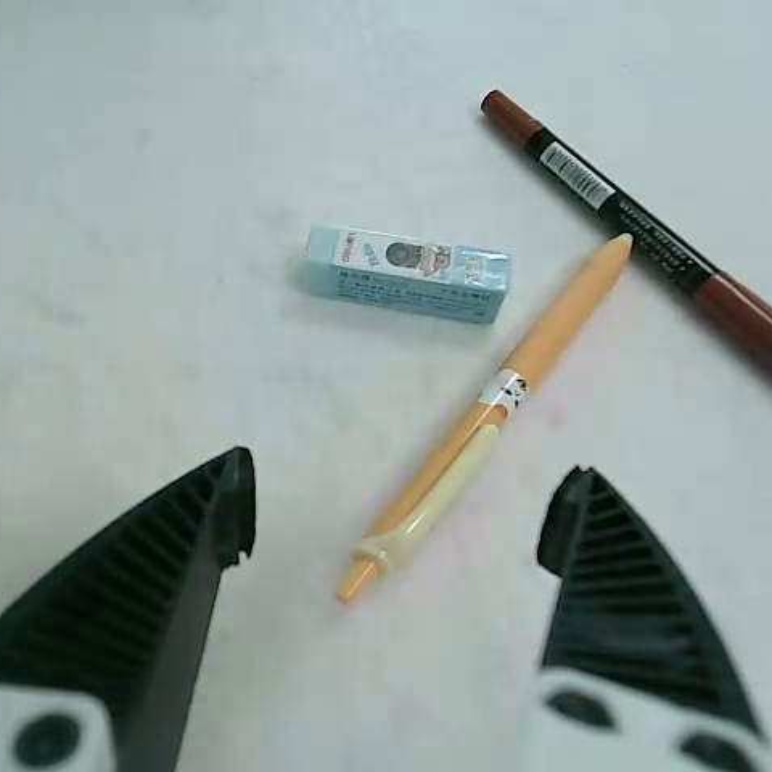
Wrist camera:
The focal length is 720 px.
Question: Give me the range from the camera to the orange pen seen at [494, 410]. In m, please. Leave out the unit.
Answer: 0.181

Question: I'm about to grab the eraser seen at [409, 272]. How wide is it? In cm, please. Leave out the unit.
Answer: 2.0

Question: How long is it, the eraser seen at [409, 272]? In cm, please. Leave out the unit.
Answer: 5.5

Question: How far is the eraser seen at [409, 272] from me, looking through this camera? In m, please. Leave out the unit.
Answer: 0.194

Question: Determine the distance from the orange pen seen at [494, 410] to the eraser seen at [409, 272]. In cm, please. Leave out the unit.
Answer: 4.4

